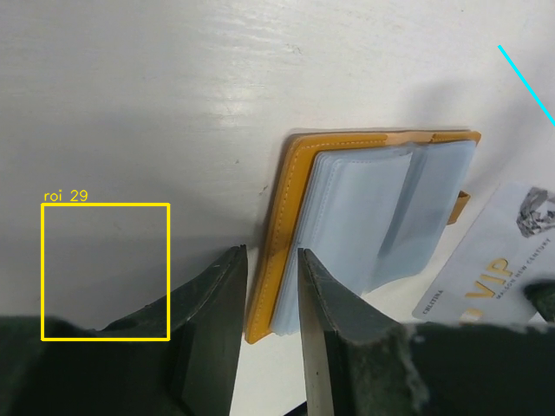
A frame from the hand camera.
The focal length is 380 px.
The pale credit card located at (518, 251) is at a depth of 0.159 m.
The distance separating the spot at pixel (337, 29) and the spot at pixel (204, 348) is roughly 0.108 m.
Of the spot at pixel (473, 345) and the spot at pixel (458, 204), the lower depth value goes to the spot at pixel (473, 345).
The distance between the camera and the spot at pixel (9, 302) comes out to 0.101 m.
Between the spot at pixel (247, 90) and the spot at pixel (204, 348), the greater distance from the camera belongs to the spot at pixel (247, 90).
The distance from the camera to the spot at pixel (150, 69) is 0.095 m.
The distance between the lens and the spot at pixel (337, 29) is 0.126 m.
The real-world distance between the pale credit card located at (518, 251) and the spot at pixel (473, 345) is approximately 0.154 m.
